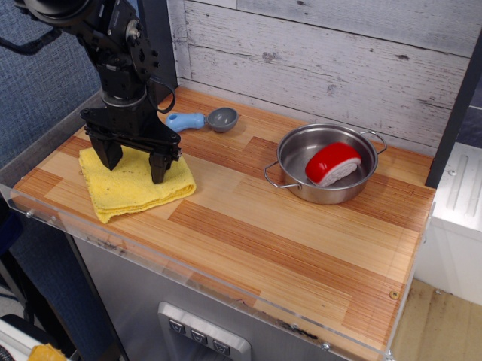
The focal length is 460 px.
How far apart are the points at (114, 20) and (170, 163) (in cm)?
19.1
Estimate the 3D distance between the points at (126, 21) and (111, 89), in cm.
7.7
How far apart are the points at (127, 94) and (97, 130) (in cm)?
8.1
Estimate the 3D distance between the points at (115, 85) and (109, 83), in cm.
0.6
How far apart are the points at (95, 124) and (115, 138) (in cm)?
2.4
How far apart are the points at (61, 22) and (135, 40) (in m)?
0.080
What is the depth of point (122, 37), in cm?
33.5
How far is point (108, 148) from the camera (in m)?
0.475
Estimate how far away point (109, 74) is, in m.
0.380
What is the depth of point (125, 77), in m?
0.378
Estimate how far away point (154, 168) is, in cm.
46.2
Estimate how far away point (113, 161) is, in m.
0.494
